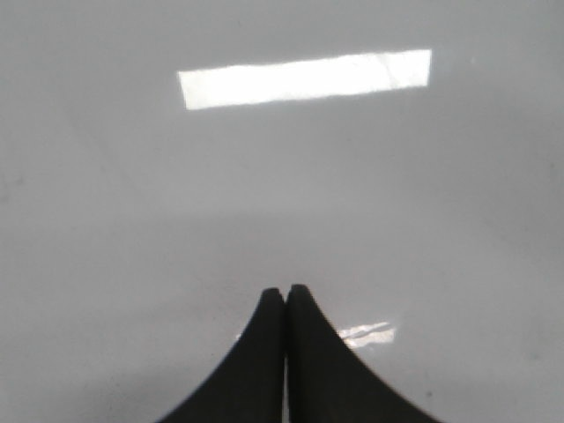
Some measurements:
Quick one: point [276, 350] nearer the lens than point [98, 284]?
yep

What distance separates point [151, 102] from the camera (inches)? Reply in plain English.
Point [151, 102] is at a depth of 8 inches.

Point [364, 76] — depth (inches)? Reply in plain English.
As far as I can tell, point [364, 76] is 8 inches from the camera.

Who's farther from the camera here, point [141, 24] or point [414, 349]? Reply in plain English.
Between point [141, 24] and point [414, 349], the greater distance from the camera belongs to point [141, 24].

